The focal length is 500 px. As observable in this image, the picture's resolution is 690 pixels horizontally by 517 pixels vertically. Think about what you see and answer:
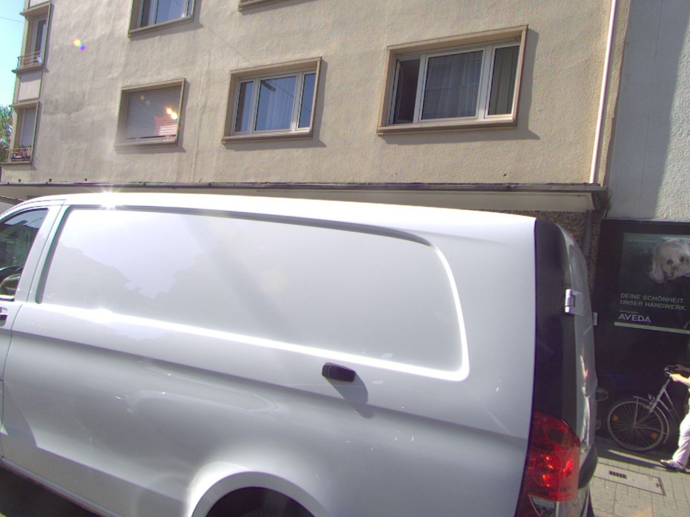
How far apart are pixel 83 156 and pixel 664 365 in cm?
1344

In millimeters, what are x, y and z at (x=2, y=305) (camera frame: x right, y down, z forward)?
(-1984, 259, 2805)

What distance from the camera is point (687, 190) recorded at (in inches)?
255

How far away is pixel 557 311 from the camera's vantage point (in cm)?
149

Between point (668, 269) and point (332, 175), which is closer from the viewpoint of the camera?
point (668, 269)

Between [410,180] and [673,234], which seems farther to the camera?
[410,180]

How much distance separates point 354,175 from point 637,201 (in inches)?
172

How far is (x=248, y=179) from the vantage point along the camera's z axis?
10.1 m

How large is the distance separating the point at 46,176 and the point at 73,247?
43.8 feet

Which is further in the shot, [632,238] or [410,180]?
[410,180]

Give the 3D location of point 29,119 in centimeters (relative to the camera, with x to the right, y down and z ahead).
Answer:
(-965, -406, 1514)

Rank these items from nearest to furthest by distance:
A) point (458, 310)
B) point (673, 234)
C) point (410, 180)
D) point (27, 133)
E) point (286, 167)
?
point (458, 310), point (673, 234), point (410, 180), point (286, 167), point (27, 133)

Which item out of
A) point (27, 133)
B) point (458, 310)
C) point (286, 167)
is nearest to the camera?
point (458, 310)

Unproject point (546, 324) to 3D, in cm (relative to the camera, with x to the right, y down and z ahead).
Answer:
(60, 19, 148)

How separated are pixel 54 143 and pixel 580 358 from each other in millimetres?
15524

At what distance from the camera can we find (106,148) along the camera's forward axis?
1263 centimetres

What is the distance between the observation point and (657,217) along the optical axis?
21.6 feet

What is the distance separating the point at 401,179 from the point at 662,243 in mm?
3831

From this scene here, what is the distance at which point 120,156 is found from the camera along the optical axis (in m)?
12.3

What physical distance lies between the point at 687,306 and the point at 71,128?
14306 millimetres

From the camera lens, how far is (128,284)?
2.39m

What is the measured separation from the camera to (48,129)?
553 inches

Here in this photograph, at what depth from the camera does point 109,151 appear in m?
12.6
